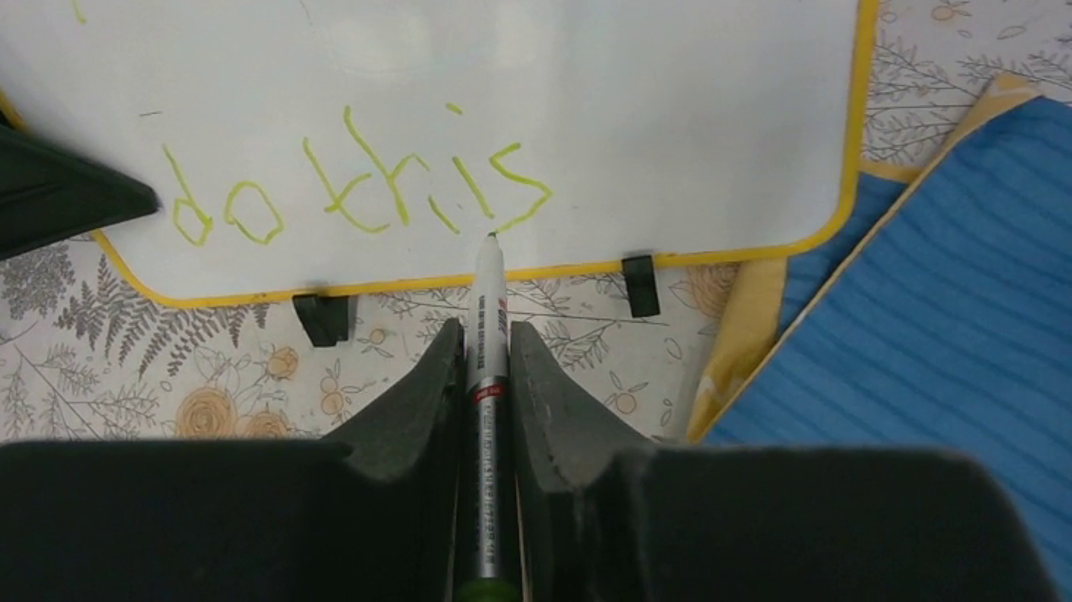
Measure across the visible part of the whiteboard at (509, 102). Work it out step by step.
True size ≈ 34.6 cm
Endpoints: (8, 102), (862, 102)
Apparent size = 862 - 8 = 854 px
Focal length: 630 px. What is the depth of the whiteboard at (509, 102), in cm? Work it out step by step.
Distance = focal length × true size / apparent size = 630 × 34.6 / 854 = 25.5 cm
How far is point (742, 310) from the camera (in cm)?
27.3
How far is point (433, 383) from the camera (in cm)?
10.1
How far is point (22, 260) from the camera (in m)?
0.417
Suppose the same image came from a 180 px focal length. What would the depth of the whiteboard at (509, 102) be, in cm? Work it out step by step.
Distance = focal length × true size / apparent size = 180 × 34.6 / 854 = 7.3 cm
